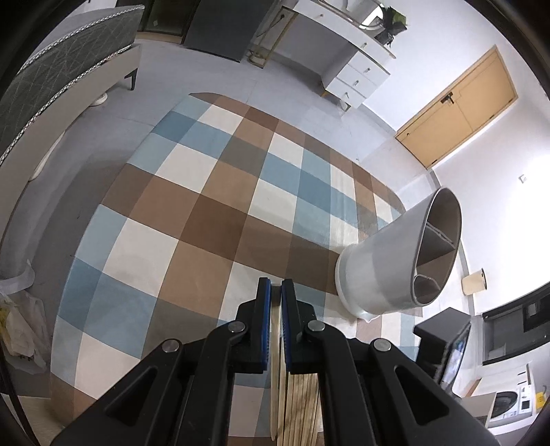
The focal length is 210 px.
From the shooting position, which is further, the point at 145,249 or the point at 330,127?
the point at 330,127

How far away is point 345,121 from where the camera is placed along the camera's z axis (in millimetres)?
1469

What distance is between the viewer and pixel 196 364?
61 millimetres

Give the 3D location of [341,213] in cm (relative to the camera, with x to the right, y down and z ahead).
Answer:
(11.2, -3.4, 34.1)

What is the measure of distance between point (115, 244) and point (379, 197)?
490 millimetres

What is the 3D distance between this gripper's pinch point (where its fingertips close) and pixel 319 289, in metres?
0.145

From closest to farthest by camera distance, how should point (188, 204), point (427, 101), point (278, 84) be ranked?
point (188, 204) → point (278, 84) → point (427, 101)

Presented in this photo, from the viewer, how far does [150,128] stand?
2.068 ft

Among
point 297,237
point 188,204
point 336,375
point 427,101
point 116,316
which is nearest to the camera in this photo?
point 336,375

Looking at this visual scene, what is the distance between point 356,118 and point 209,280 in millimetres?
2028

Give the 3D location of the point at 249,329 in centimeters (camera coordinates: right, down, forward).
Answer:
(-1.0, 3.7, 7.6)

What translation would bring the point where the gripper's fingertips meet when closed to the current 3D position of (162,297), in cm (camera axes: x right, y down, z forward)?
(-10.5, 2.5, 4.3)

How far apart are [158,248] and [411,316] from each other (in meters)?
0.439

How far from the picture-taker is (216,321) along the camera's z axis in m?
0.188

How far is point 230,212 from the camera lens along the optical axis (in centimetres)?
24.6

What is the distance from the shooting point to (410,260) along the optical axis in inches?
6.74

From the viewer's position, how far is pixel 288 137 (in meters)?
0.365

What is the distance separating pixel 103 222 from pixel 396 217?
21.41 inches

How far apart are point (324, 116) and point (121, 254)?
5.010 ft

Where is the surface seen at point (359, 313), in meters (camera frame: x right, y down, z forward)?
(0.110, 0.104, 0.247)

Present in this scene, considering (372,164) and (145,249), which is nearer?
(145,249)

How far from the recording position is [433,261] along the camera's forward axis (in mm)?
227

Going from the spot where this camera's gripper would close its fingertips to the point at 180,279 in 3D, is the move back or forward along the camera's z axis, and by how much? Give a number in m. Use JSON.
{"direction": "forward", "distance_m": 0.058}

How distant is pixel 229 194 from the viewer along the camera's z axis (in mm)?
255

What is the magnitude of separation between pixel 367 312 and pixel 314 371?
0.673 ft

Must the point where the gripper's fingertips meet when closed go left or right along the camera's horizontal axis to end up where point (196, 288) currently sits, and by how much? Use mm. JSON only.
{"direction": "left", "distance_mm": 76}

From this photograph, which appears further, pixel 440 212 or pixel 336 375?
pixel 440 212
